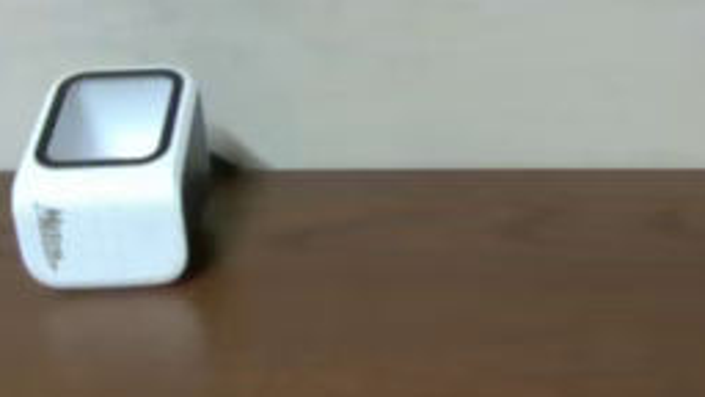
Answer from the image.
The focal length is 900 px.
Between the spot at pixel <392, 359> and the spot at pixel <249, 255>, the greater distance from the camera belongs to the spot at pixel <249, 255>.
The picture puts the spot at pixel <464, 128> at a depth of 24 in.
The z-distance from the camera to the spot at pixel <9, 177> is 26 in.
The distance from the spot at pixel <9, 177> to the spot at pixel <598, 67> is 16 in.
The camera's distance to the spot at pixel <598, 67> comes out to 22 in.
